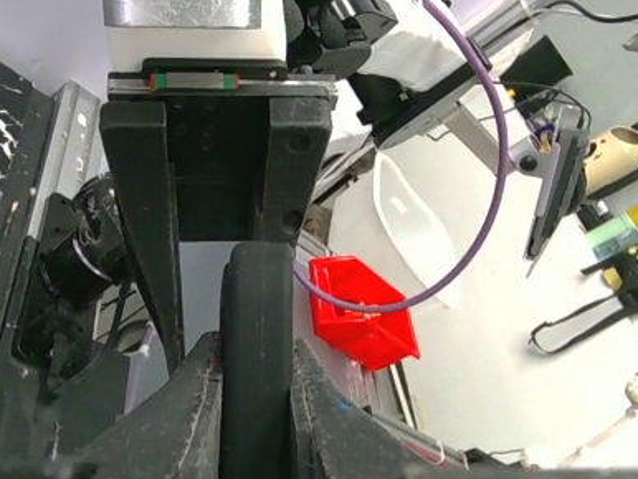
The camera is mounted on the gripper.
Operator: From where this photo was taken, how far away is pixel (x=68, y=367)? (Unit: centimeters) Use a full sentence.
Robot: Pixel (x=68, y=367) has a depth from the camera of 54.6 centimeters.
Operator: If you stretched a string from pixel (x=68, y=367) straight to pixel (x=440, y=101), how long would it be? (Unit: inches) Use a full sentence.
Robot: The actual distance between pixel (x=68, y=367) and pixel (x=440, y=101) is close to 15.4 inches.
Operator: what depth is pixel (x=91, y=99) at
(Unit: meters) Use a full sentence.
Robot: Pixel (x=91, y=99) is at a depth of 0.783 meters.
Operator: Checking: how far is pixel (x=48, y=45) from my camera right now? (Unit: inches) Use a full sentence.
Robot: Seen from the camera, pixel (x=48, y=45) lies at a depth of 28.2 inches.
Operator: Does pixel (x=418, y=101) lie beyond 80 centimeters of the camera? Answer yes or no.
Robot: no
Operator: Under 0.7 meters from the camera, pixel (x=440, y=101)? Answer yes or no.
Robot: yes
